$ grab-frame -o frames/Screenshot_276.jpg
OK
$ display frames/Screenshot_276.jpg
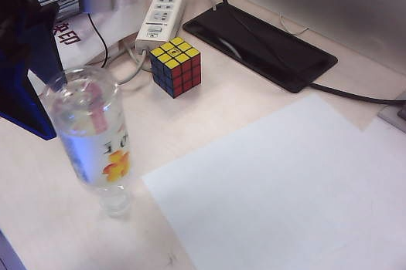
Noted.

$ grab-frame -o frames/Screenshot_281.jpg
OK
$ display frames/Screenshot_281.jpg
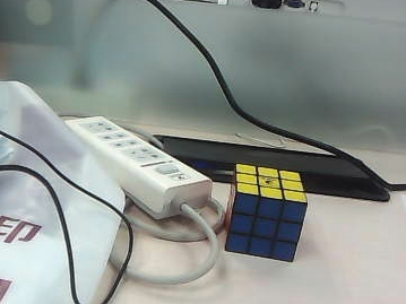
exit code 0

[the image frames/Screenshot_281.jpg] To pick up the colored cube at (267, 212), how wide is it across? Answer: 5.7 centimetres wide.
